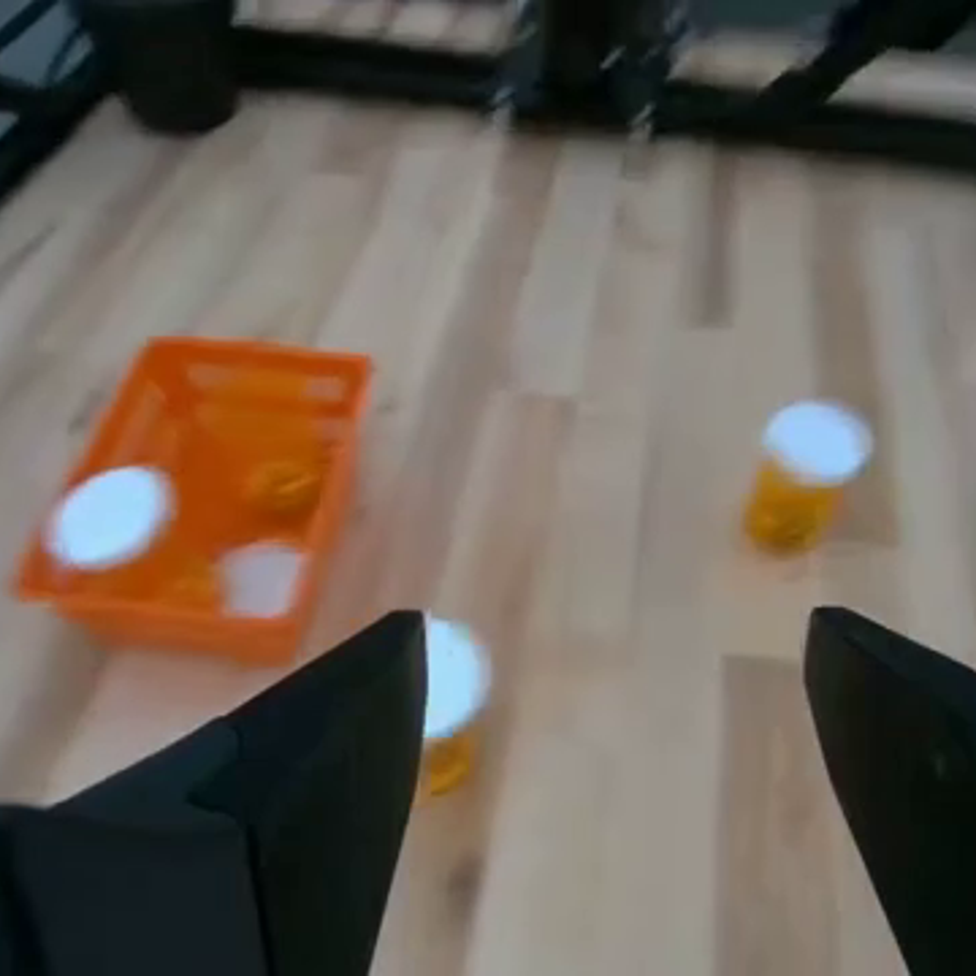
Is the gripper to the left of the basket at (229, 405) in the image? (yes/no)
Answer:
no
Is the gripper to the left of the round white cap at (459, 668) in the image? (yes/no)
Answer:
no
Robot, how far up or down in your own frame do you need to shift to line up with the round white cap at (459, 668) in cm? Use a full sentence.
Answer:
The vertical component of the round white cap at (459, 668)'s offset from the gripper axis, in the wrist image, is 10.9 cm down.
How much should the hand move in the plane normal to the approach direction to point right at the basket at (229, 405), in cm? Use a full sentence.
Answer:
In the gripper's own frame, pointing the fingers straight at the basket at (229, 405) calls for a shift of 17.0 cm left and 5.2 cm down.
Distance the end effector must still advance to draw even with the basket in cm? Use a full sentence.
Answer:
Measured along the approach axis, the fingertips are short of the basket by 33.1 cm.
